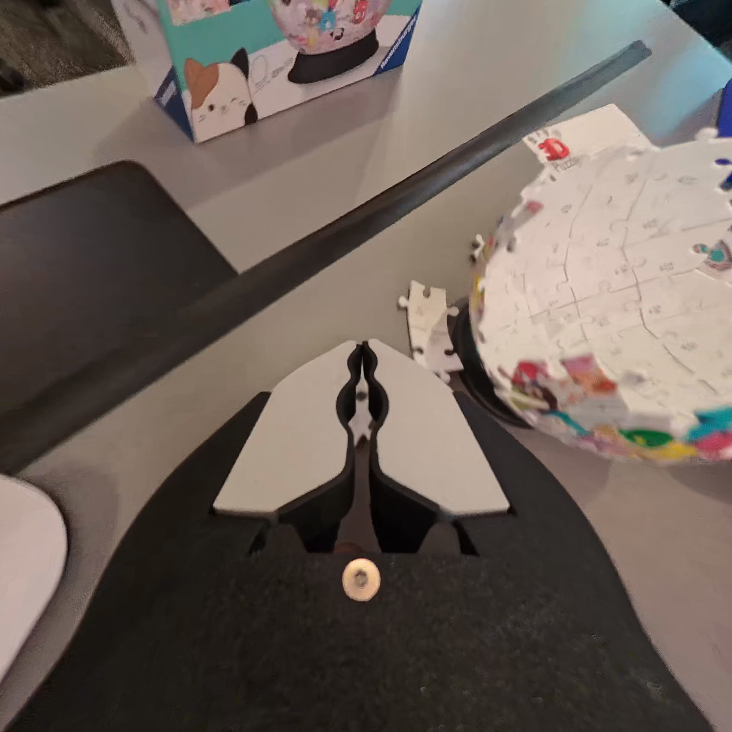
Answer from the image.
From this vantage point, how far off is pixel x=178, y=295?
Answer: Pixel x=178, y=295 sits about 6.3 in away.
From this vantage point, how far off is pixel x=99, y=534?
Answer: Pixel x=99, y=534 sits about 4.9 in away.
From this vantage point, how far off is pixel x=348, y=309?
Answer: Pixel x=348, y=309 sits about 7.0 in away.
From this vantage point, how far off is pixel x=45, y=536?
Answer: Pixel x=45, y=536 sits about 4.6 in away.
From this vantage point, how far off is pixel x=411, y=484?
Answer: Pixel x=411, y=484 sits about 2.7 in away.
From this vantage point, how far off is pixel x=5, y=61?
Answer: Pixel x=5, y=61 sits about 35.1 in away.
